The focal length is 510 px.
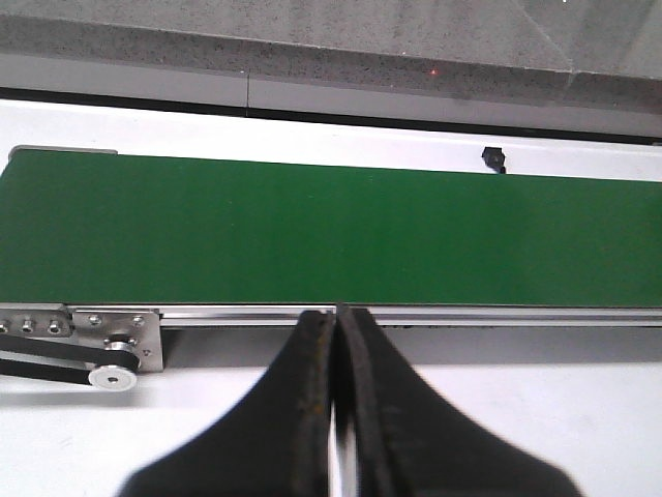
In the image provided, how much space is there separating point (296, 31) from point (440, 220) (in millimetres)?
292

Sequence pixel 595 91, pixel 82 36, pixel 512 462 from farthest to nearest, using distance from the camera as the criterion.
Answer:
pixel 595 91 → pixel 82 36 → pixel 512 462

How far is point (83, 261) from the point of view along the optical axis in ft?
1.08

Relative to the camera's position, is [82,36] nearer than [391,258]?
No

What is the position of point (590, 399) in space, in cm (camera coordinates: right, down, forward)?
(19.6, 13.1, 38.7)

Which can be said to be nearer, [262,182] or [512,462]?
[512,462]

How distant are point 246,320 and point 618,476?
27.2 cm

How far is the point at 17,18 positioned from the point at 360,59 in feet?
1.14

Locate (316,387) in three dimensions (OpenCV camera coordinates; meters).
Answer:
(-0.003, 0.026, 0.083)

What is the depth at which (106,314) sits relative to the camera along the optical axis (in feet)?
1.01

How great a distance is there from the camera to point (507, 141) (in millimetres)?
645

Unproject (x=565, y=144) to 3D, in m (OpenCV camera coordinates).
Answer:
(0.301, -0.104, 0.658)

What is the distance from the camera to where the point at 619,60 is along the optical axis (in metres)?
0.64

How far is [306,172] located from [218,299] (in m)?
0.15

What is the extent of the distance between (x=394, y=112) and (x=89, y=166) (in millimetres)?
362

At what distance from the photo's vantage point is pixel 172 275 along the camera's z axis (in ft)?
1.08

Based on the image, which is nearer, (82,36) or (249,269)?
(249,269)

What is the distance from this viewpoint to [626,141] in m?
0.68

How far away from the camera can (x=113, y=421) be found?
1.068 feet

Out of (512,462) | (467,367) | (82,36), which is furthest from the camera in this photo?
(82,36)

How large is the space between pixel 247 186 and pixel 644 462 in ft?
1.15

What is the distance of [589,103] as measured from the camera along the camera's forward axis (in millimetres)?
625

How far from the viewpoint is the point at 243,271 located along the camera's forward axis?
1.117ft
